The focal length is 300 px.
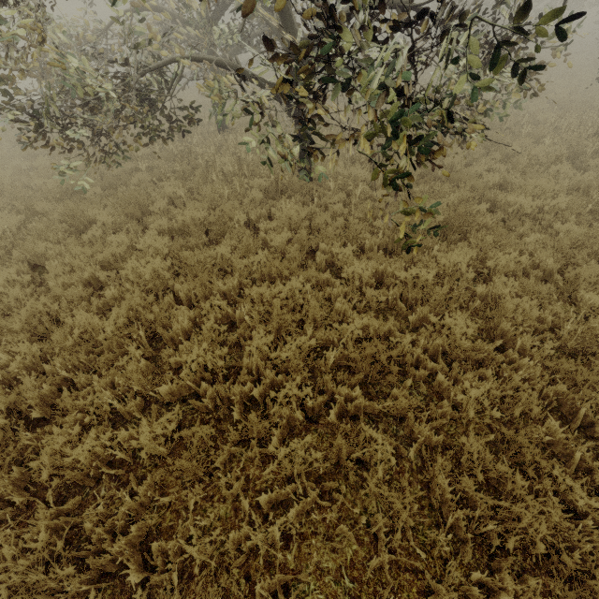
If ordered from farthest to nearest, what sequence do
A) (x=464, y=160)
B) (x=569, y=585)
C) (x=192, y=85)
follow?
(x=192, y=85)
(x=464, y=160)
(x=569, y=585)

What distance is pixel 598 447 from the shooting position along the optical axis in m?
3.34

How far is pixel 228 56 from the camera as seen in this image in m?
6.59

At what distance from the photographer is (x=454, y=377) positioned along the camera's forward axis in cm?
386

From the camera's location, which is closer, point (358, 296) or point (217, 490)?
point (217, 490)

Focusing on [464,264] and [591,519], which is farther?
[464,264]

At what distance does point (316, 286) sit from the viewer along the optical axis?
5598 millimetres

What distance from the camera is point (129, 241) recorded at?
20.9 feet

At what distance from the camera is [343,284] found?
18.4 ft

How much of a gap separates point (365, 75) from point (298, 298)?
2.96 meters

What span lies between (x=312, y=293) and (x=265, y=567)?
3534 millimetres

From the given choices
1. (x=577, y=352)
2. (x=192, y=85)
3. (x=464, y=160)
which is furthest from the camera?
(x=192, y=85)

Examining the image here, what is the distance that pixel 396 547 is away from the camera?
2.79 m

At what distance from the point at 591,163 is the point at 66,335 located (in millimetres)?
12951

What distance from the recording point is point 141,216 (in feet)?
25.6

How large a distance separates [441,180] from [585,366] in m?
6.43

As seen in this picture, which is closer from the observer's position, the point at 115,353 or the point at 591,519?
the point at 591,519

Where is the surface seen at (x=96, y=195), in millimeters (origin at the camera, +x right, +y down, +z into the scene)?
(-5745, -2959, 8492)

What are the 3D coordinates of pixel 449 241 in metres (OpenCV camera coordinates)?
(3.18, -1.24, 6.34)

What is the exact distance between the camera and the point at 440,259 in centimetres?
550

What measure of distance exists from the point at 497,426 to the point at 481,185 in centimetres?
644

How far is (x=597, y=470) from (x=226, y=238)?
664cm
